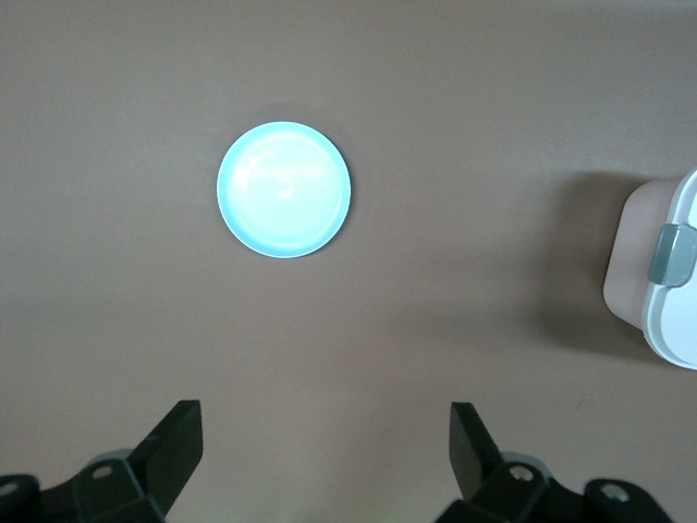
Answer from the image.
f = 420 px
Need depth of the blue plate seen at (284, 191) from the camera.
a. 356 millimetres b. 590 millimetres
b
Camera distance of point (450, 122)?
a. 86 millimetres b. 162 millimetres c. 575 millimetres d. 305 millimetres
c
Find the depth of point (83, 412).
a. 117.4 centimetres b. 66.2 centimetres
b
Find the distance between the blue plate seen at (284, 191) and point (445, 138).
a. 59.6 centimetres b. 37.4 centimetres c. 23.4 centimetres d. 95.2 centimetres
c
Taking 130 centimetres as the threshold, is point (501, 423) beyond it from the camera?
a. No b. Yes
a
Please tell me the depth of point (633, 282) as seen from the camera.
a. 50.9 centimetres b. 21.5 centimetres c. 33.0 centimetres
a
